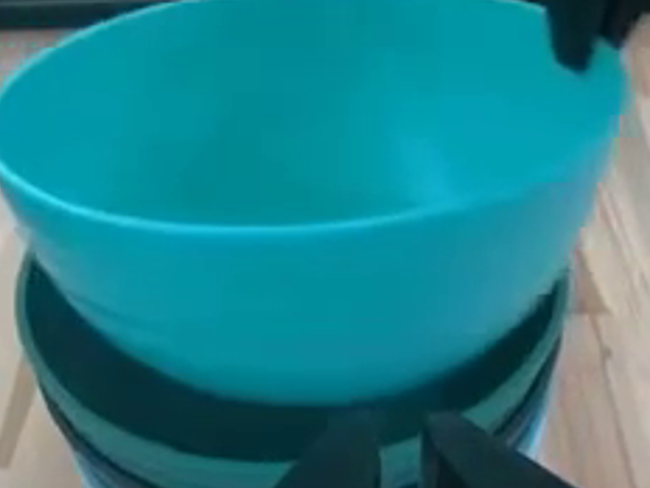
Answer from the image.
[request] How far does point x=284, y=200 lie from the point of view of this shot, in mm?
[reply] 291 mm
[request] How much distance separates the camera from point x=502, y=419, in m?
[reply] 0.212 m
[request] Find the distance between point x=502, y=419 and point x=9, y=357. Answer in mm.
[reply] 279 mm
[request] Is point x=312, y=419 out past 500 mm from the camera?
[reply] no
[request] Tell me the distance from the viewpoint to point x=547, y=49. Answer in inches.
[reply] 9.8 in
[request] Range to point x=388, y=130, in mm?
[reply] 285 mm
